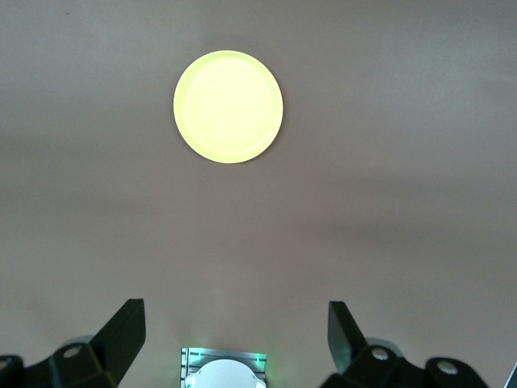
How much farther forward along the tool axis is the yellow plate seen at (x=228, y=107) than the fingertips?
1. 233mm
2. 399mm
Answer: 2
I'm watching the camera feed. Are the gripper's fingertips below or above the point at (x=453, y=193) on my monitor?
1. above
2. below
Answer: 2
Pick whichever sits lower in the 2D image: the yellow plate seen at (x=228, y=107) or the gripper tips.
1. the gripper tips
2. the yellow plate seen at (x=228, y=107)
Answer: 1
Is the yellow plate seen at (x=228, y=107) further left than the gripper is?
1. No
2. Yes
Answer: 2
